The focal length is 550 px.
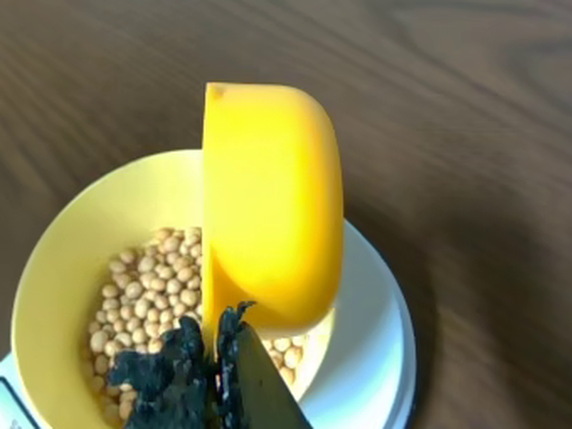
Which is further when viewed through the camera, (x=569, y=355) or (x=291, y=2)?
(x=291, y=2)

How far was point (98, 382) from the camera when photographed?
0.693 feet

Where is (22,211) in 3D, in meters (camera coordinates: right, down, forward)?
(-0.164, -0.001, 0.320)

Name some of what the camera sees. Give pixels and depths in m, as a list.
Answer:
- scoop (271,197): 0.110 m
- bowl (68,281): 0.219 m

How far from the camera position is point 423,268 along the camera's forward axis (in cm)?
27.6

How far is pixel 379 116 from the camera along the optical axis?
1.067 feet

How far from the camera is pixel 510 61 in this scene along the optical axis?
0.335 m

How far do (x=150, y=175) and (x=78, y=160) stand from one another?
13.6 cm

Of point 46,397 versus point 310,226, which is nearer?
point 310,226

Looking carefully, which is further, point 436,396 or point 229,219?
point 436,396

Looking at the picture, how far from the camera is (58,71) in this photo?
38.2 cm

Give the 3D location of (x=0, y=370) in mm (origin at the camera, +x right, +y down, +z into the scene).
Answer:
(-136, 75, 247)

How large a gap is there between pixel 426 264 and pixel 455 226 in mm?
26

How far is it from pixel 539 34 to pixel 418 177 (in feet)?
0.408

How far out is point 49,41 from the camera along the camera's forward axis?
0.401 m

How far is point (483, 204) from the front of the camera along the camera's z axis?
0.952ft

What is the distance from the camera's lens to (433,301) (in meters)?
0.267

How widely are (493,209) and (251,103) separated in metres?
0.203
